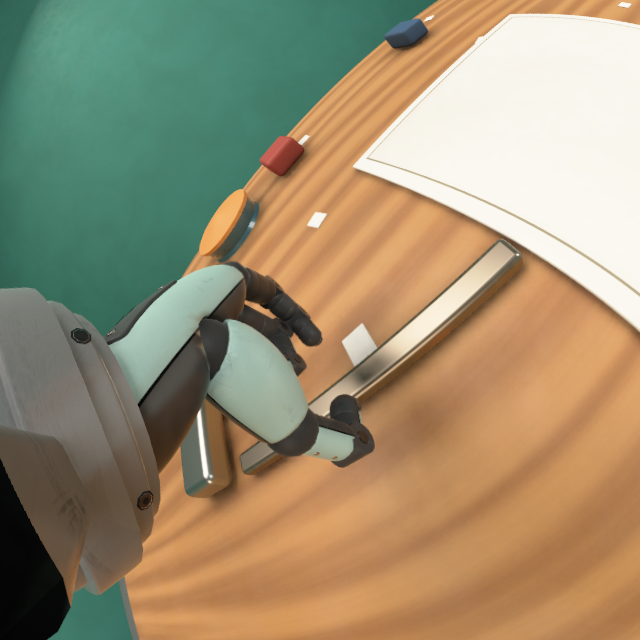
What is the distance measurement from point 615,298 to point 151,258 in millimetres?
2328

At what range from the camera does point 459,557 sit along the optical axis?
3.66 inches

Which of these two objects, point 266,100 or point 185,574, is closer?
point 185,574

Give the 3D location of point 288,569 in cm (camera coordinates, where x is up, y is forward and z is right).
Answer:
(-15.7, 14.5, -2.0)

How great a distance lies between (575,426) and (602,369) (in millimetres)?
26

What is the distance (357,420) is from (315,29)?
7.745 feet

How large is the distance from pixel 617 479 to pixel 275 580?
0.654 feet

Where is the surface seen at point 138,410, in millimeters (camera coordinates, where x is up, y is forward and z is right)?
(-16, 45, -32)

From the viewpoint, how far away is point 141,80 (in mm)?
1196

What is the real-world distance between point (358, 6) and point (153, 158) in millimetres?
1819

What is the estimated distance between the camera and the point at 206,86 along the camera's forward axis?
1399 millimetres

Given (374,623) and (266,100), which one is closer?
(374,623)

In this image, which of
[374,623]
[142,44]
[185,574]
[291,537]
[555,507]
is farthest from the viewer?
[142,44]

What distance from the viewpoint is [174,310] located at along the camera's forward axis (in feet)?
0.234

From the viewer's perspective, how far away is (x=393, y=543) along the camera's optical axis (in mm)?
116

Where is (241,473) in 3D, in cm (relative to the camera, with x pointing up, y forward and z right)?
(-11.8, 20.7, -6.1)

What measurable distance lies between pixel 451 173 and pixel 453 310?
0.348ft

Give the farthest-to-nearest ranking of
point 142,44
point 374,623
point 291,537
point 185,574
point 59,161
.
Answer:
1. point 59,161
2. point 142,44
3. point 185,574
4. point 291,537
5. point 374,623

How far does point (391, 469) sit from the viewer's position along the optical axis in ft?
0.441

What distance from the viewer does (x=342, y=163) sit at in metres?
0.275

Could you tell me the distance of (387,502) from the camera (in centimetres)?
12.8

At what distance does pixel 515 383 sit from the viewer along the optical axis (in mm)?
110

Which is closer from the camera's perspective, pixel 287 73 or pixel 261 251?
pixel 261 251
